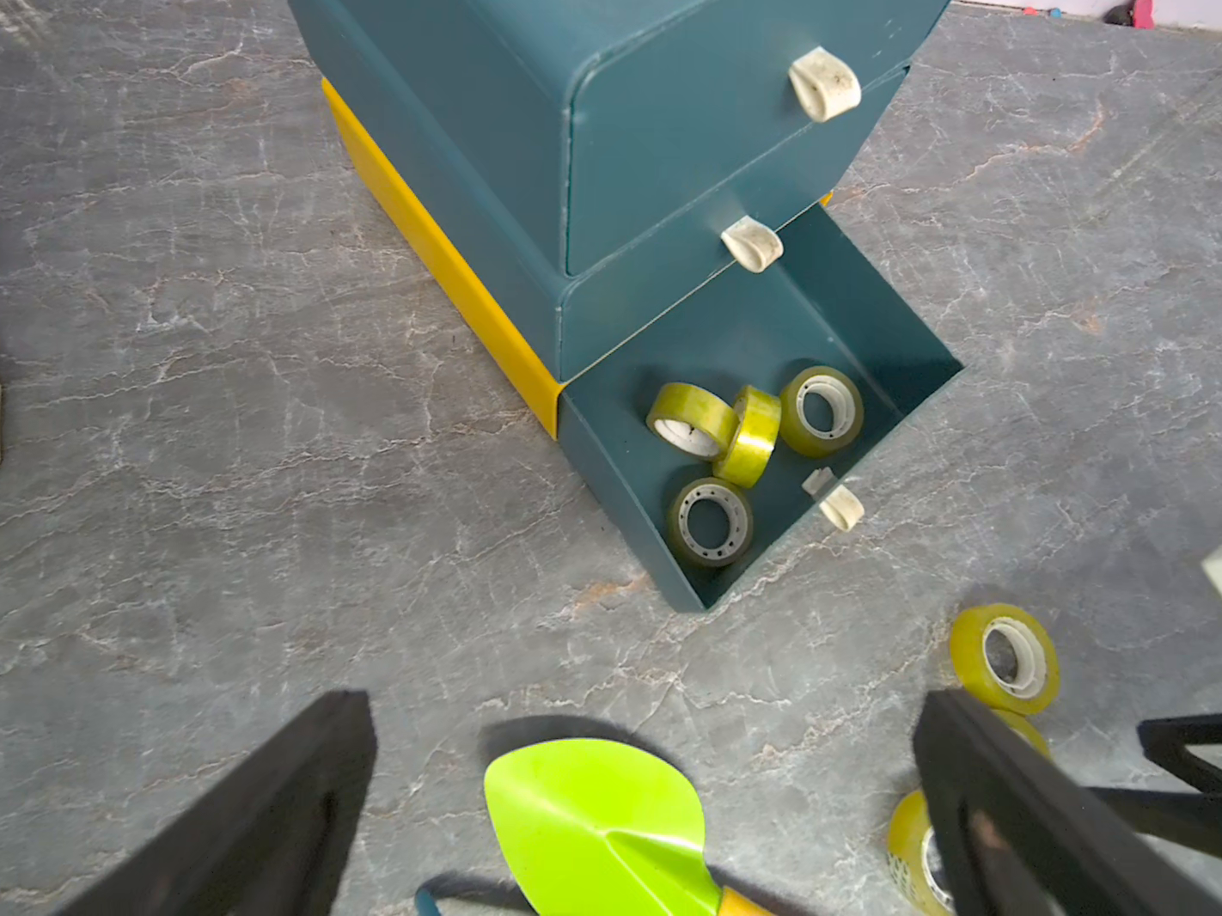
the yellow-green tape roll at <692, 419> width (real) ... 4.1 cm.
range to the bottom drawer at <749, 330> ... 35.8 cm.
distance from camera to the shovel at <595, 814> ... 25.4 cm.
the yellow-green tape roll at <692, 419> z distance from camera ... 28.7 cm.
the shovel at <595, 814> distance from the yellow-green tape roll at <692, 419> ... 17.0 cm.
